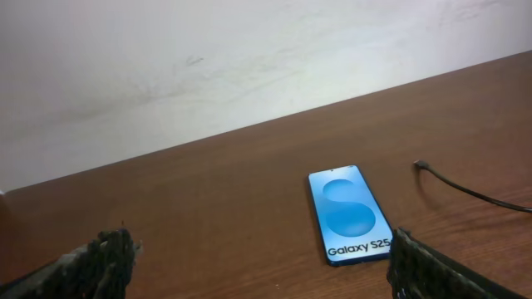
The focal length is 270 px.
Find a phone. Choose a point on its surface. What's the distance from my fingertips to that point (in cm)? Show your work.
Where the fingertips would meet: at (263, 245), depth: about 9.5 cm
Phone: at (355, 228), depth: about 30.1 cm
Ahead = object depth - fingertip depth = 30.1 - 9.5 = 20.6 cm
Right of the fingertips: about 10.0 cm
Down from the fingertips: about 5.4 cm
Straight-line distance = sqrt(ahead^2 + right^2 + down^2) = sqrt(20.6^2 + 10.0^2 + 5.4^2) = 23.5 cm
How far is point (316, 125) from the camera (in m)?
0.560
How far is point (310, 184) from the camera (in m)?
0.389
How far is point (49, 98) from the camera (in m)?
0.542
